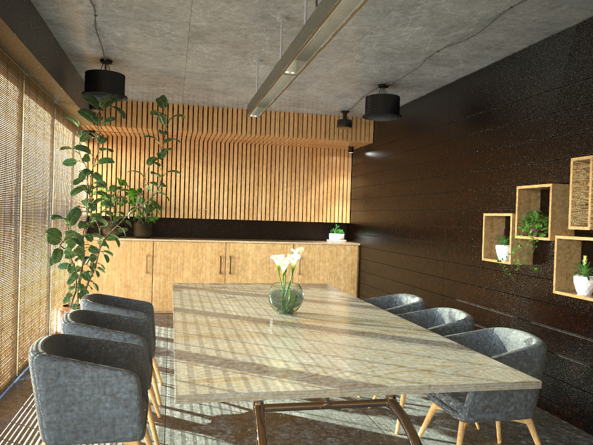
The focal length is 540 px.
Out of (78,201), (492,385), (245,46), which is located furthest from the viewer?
(78,201)

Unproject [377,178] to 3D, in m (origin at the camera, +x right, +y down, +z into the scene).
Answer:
(1.39, -0.75, 9.31)

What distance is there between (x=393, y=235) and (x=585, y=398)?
14.1 feet

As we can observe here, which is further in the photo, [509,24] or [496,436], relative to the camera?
[509,24]

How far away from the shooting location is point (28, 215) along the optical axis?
18.6 ft

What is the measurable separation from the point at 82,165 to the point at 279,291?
235 inches

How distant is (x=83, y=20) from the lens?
16.6 ft

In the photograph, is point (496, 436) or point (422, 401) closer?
point (496, 436)

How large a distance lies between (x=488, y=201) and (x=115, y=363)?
431cm

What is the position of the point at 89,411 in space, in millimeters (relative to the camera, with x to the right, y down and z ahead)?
(-1142, 1046, 2994)

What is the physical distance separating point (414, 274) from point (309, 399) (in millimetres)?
3237

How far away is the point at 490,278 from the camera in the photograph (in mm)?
5963

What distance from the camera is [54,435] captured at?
297 cm

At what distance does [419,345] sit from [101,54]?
15.9 feet

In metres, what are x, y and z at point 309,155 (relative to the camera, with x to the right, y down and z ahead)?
(0.24, -1.29, 10.47)

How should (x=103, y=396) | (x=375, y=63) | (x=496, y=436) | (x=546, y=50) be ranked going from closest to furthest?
(x=103, y=396) → (x=496, y=436) → (x=546, y=50) → (x=375, y=63)

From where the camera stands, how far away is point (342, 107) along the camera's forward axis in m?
8.72

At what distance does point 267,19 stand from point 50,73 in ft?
7.46

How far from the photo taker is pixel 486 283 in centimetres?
604

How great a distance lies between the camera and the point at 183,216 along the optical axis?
10.1 meters

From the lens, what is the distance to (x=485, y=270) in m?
6.07

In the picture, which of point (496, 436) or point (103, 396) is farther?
point (496, 436)

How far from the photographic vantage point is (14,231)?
5375 millimetres
